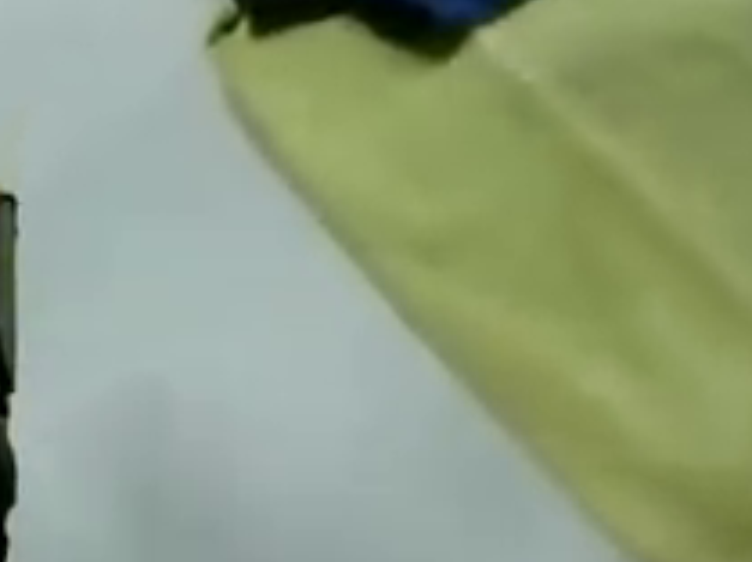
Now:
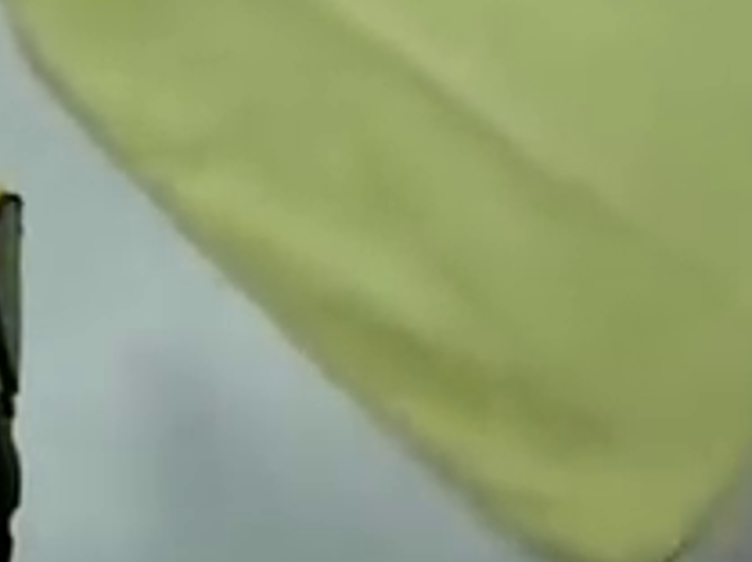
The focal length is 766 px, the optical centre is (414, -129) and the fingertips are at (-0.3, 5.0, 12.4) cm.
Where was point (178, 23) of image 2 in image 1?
[402, 114]
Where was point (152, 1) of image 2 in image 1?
[375, 86]
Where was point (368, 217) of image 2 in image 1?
[588, 331]
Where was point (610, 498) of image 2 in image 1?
out of view
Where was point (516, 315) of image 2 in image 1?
[708, 429]
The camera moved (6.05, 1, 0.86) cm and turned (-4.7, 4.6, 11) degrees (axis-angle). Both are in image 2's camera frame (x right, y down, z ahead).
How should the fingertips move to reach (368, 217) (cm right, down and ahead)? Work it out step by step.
Match in image 1: (588, 331)
Lens distortion: too large to triangulate
Estimated depth ~ 16.7 cm
Right of the camera ~ -1.1 cm
Down from the camera ~ 8.1 cm
From the fingertips = (right, down, depth) - fingertips = (-1.1, 8.1, 16.7) - (-0.3, 5.0, 12.4) = (-0.8, 3.1, 4.3) cm
Would closing now pinch that exact spot? no
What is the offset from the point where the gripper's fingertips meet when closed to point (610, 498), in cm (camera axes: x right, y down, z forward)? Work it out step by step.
Match in image 1: out of view, so can't triangulate
Estimated depth ~ 11.3 cm
Right of the camera ~ 4.0 cm
Down from the camera ~ 12.7 cm
From the fingertips = (right, down, depth) - fingertips = (4.0, 12.7, 11.3) - (-0.3, 5.0, 12.4) = (4.3, 7.7, -1.1) cm
Would closing now pinch that exact spot? no
